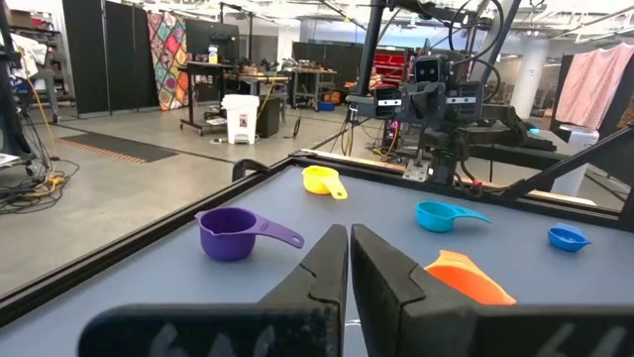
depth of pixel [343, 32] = 5.38 meters
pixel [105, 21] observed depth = 4.78 meters
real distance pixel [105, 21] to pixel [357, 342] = 6.10 meters
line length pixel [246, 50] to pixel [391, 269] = 6.01 meters
